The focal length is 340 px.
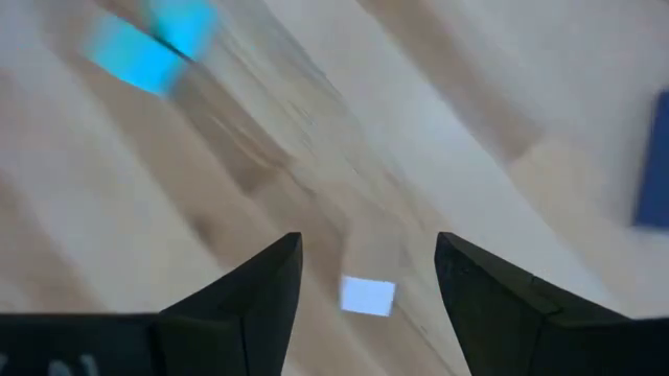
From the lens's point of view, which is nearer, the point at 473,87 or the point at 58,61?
the point at 473,87

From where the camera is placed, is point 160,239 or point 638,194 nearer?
point 638,194

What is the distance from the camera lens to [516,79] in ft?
0.611

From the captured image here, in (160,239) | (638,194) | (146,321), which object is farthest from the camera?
(160,239)

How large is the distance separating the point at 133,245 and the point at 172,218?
3.5 centimetres

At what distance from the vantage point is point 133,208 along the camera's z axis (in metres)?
0.223

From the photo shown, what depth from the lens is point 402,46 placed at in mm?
195

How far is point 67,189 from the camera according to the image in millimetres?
230

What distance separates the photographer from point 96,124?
0.739 ft

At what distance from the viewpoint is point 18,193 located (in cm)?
23.6

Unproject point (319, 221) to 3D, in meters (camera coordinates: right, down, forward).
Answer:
(-0.012, 0.019, 0.205)

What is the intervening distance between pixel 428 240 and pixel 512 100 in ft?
0.296

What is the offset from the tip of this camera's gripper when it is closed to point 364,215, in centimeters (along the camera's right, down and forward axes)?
(0.4, -0.4, 9.2)

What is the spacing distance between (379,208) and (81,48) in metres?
0.223

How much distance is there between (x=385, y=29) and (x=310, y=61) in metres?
0.046

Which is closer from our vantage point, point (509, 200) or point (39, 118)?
point (509, 200)

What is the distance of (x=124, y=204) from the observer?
0.224m

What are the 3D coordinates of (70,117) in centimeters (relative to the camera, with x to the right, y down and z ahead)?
(-18.1, -4.9, 22.8)

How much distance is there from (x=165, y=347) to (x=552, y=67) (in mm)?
215

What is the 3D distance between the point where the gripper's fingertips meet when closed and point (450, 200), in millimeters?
100

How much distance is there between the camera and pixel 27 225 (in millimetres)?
235

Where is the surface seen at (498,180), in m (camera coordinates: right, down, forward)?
(0.088, -0.006, 0.189)

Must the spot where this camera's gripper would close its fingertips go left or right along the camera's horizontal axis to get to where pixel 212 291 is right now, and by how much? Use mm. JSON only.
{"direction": "left", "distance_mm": 36}

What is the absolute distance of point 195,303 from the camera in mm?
62

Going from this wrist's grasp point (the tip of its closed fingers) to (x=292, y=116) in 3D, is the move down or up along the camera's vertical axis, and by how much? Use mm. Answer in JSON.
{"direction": "up", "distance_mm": 63}

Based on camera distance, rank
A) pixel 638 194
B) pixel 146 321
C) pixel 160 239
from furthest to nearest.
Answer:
pixel 160 239
pixel 638 194
pixel 146 321

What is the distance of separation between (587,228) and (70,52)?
0.336 m
